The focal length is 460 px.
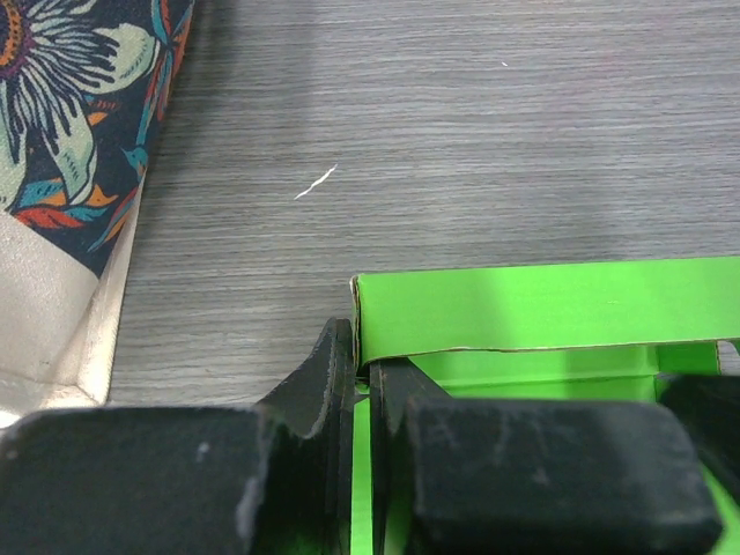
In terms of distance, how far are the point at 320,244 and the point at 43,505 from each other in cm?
18.1

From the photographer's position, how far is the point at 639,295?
107 millimetres

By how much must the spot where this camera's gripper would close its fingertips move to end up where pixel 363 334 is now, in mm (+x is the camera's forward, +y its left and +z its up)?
(-43, -2, 5)

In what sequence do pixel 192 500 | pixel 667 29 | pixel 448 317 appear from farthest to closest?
pixel 667 29 → pixel 448 317 → pixel 192 500

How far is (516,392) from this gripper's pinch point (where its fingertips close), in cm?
6.2

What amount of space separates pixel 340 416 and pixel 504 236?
0.150m

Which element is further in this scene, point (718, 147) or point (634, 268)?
point (718, 147)

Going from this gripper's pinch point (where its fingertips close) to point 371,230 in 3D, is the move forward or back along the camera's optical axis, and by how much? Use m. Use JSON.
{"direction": "forward", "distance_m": 0.060}

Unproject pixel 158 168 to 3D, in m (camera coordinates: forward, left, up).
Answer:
(0.219, 0.103, 0.054)

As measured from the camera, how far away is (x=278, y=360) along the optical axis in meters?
0.197

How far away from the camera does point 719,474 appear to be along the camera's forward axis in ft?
0.348

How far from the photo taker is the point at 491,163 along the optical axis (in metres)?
0.215

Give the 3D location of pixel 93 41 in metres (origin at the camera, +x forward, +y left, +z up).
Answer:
(0.127, 0.079, 0.068)

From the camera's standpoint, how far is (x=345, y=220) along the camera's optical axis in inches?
8.29

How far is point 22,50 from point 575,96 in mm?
220

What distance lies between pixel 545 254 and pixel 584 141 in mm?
61

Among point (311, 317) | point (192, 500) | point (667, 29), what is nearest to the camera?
point (192, 500)

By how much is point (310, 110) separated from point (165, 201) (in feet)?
0.271

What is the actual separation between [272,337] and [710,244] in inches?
7.93

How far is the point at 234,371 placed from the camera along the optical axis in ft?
0.643

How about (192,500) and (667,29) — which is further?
(667,29)

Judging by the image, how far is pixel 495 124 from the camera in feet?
0.721

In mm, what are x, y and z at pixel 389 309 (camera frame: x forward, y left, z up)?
(107, -4, -7)

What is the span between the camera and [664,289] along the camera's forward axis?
107 mm

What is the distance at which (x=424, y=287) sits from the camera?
108mm

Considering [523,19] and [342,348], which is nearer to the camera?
[342,348]

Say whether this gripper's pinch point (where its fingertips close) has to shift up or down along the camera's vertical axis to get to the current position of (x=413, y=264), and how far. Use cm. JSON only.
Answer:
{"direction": "up", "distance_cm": 2.5}
